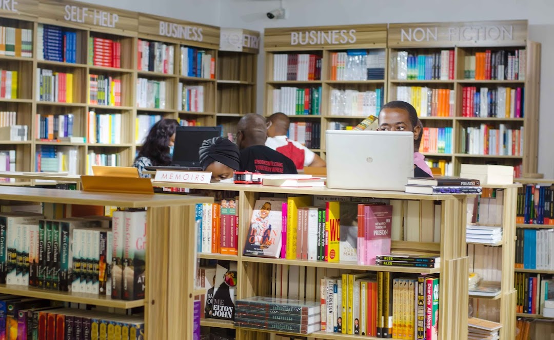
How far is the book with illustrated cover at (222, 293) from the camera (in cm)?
391.2
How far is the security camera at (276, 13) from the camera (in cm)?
847.7
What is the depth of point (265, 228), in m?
3.783
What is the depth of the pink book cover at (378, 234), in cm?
356.8
